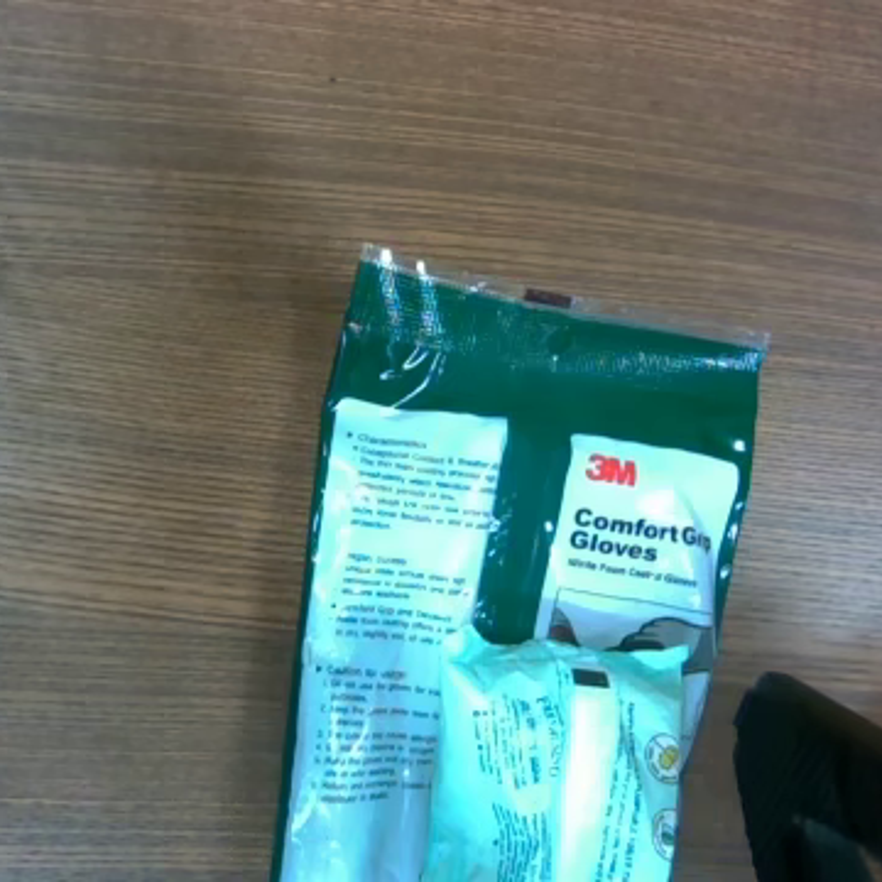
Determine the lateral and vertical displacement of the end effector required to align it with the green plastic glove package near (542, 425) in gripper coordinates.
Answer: right: 6.5 cm, then down: 2.7 cm
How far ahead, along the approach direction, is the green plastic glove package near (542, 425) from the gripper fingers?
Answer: approx. 14.3 cm
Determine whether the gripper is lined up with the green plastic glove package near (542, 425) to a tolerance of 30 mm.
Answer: no
